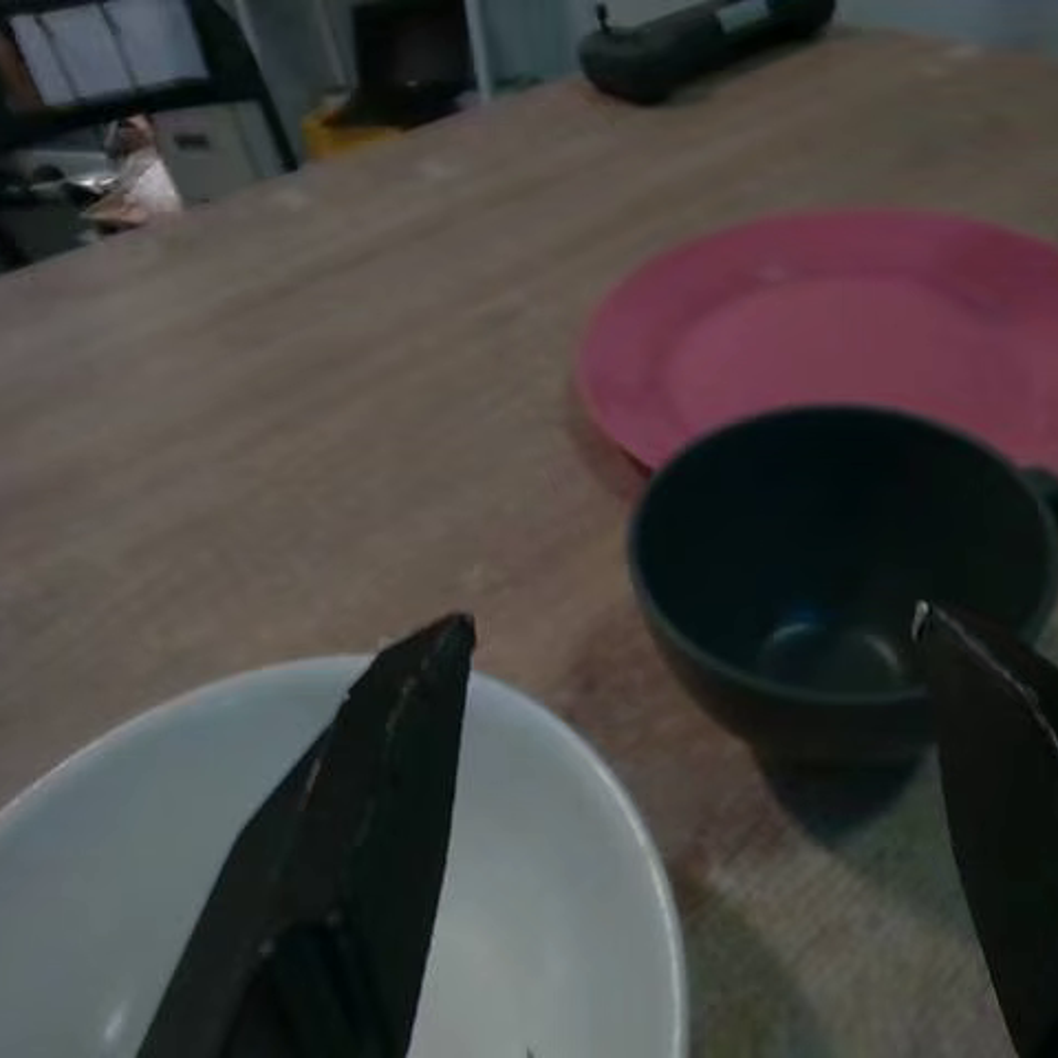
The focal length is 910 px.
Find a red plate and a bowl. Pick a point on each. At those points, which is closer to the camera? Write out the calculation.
Red plate: at (946, 318), depth ~ 38.0 cm
Bowl: at (787, 607), depth ~ 24.5 cm
Compare the depths: 24.5 < 38.0
Closer: bowl
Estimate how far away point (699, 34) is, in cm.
63.2
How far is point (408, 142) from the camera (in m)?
0.62
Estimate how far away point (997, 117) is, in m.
0.55
